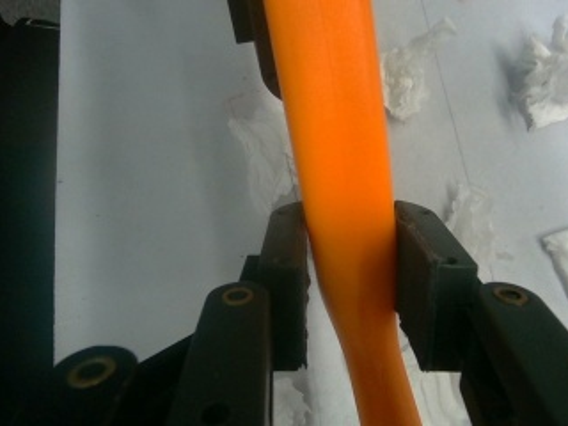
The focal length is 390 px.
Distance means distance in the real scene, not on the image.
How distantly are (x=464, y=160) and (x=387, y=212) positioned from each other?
0.413 feet

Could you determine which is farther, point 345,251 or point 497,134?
point 497,134

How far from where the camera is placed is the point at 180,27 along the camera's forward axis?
0.695 feet

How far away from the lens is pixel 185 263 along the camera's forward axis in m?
0.179

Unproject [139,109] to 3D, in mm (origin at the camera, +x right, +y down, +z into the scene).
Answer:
(-72, -52, 199)

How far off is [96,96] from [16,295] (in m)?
0.101

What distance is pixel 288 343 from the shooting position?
0.079 meters

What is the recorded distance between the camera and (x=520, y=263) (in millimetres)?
177

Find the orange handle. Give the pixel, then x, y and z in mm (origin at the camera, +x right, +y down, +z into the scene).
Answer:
(339, 134), at (12, -17, 82)

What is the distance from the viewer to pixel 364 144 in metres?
0.083

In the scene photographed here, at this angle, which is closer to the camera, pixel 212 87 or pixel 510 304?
pixel 510 304

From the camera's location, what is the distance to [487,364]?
0.065 m

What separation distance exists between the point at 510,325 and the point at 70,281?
0.578 ft

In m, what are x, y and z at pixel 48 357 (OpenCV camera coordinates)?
(-0.100, 0.062, 0.171)

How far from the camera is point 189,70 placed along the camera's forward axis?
0.205m

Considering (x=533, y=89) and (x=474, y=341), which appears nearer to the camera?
(x=474, y=341)

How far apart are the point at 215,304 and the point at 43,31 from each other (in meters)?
0.311

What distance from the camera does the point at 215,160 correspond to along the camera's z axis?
192 mm
